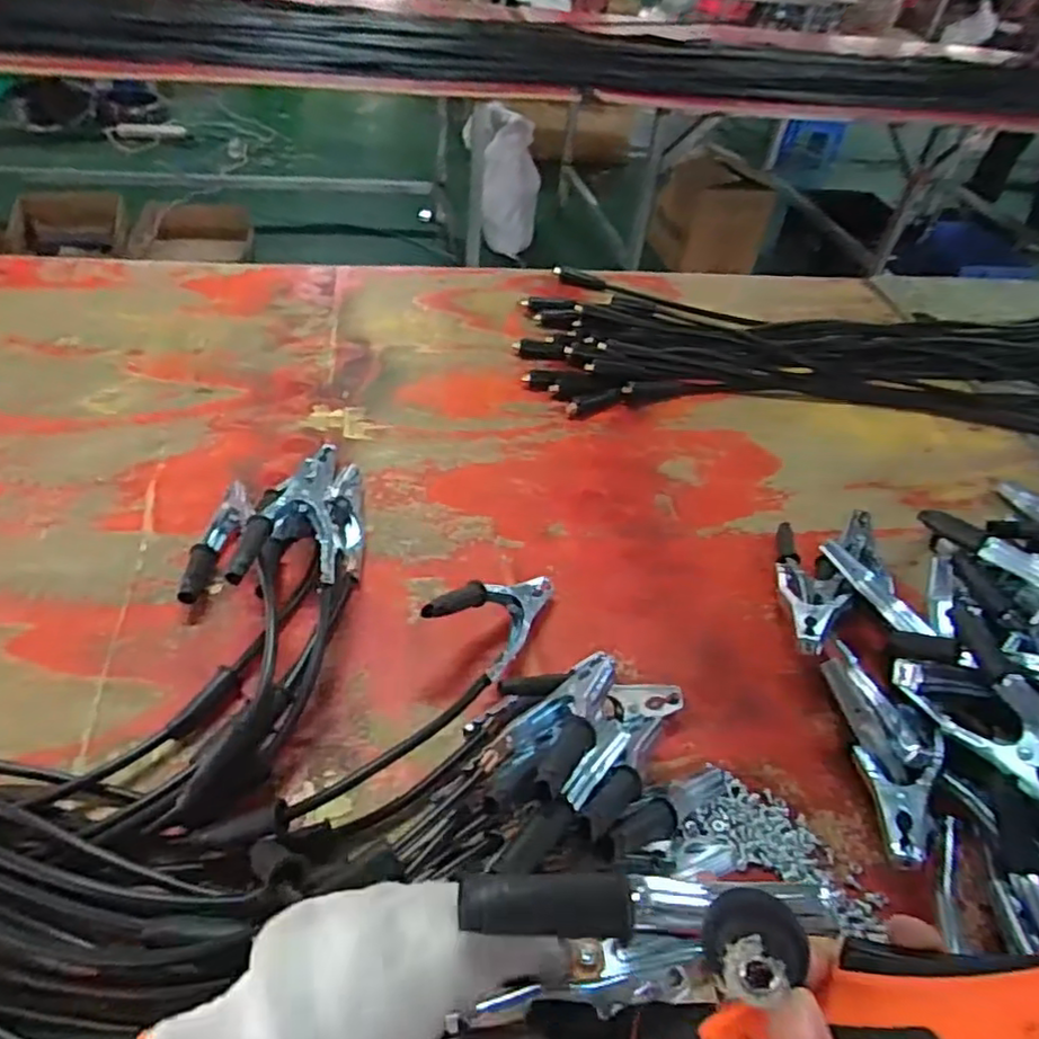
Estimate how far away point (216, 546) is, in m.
0.644
